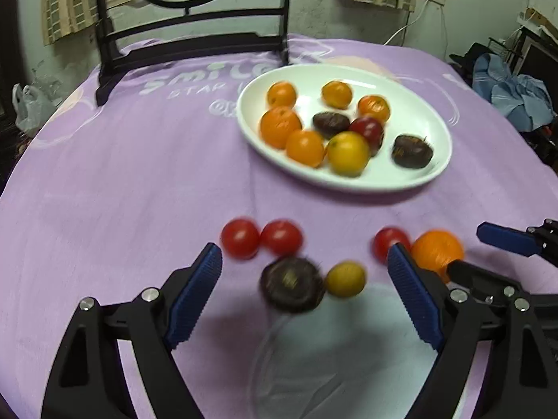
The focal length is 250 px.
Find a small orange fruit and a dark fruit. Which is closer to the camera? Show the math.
Small orange fruit: at (304, 146), depth ≈ 21.0 cm
Dark fruit: at (411, 151), depth ≈ 23.2 cm
Comparison: 21.0 < 23.2
Closer: small orange fruit
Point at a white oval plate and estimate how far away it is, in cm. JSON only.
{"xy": [411, 115], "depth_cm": 31.4}
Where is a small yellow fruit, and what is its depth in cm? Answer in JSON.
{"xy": [347, 278], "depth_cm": 14.8}
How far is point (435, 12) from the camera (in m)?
0.879
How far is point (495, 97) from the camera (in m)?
0.752
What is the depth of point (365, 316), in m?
0.149
